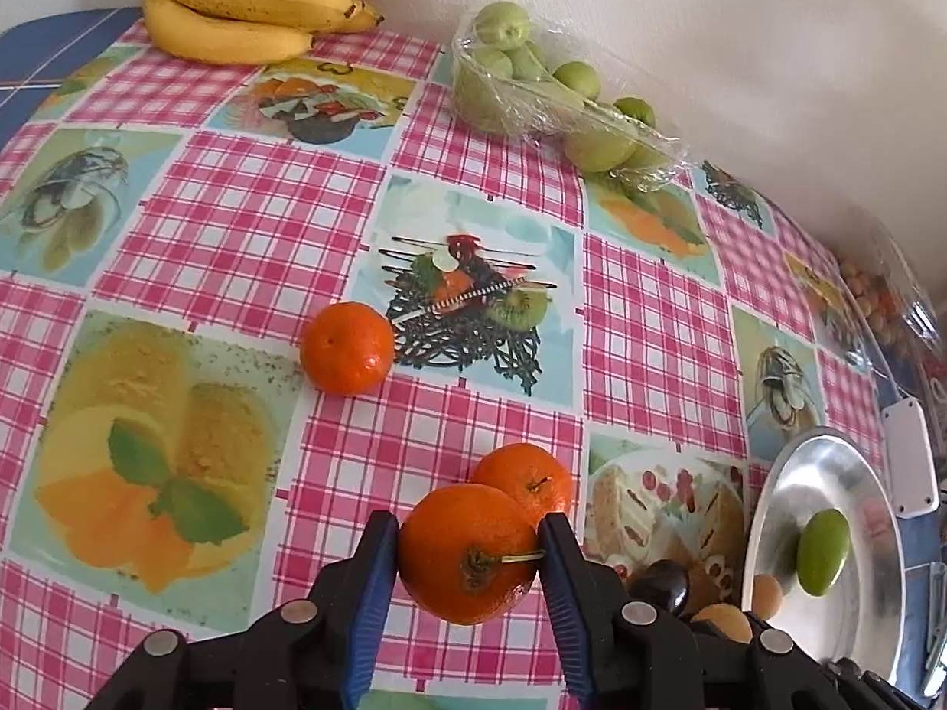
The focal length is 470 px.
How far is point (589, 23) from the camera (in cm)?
29.9
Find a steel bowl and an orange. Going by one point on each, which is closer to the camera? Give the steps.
Steel bowl: at (821, 470), depth: about 25.9 cm
Orange: at (456, 535), depth: about 10.7 cm
Depths: 10.7 < 25.9
Answer: orange
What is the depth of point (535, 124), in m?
0.259
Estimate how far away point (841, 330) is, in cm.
35.6
